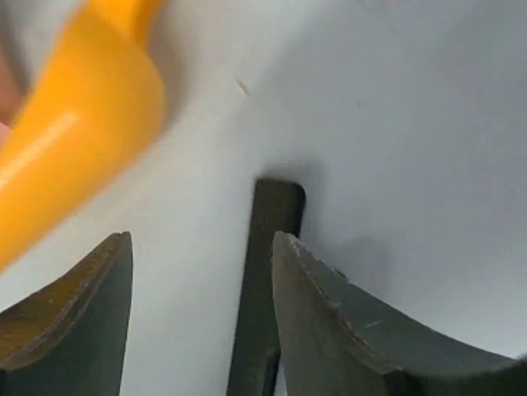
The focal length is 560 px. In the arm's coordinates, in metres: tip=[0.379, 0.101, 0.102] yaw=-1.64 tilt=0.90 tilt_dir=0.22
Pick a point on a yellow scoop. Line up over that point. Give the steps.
Yellow scoop: at (93, 111)
Spot straight below the gripper: (268, 216)
Gap right in the image ≈ -0.054 m
Gap up in the image ≈ 0.040 m
Image right, in the arm's axes = (cos(yaw), sin(yaw)) = (cos(-1.64), sin(-1.64)) = (-0.069, -0.998)
Image up, in the arm's axes = (-sin(yaw), cos(yaw)) = (0.998, -0.069)
Move = gap right × image right + gap up × image up = -0.054 × (-0.069, -0.998) + 0.040 × (0.998, -0.069) = (0.044, 0.051) m
Goal = tip + move = (0.379, 0.101) + (0.044, 0.051) = (0.423, 0.152) m
Distance to move = √(0.044² + 0.051²) = 0.067 m
Lined up already (within 0.02 m)? 0.067 ≥ 0.02, so no
